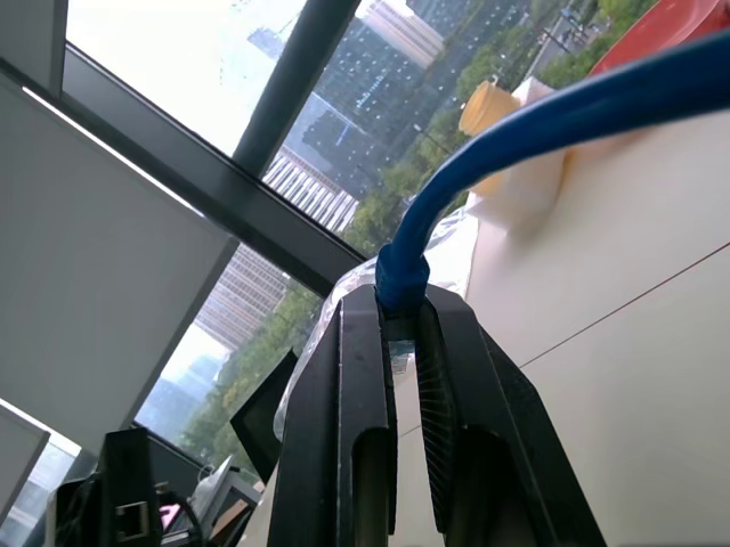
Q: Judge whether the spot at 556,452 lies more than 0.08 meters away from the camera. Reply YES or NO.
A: NO
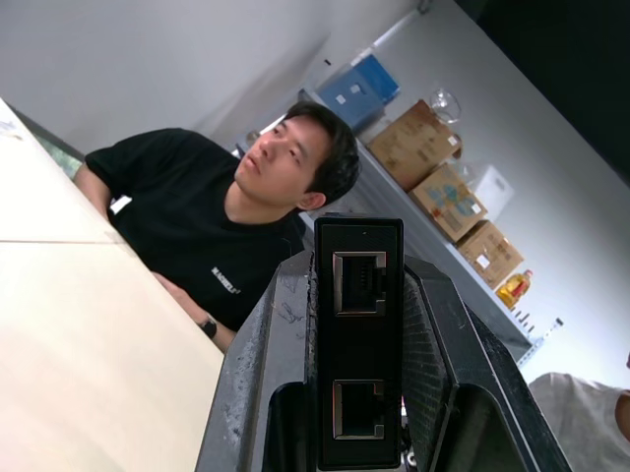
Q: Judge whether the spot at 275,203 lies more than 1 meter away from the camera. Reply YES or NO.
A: NO
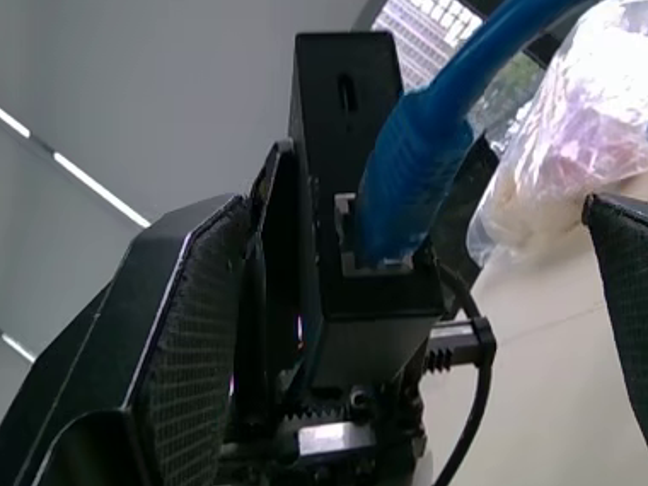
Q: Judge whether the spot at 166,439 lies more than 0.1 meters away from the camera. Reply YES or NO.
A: NO
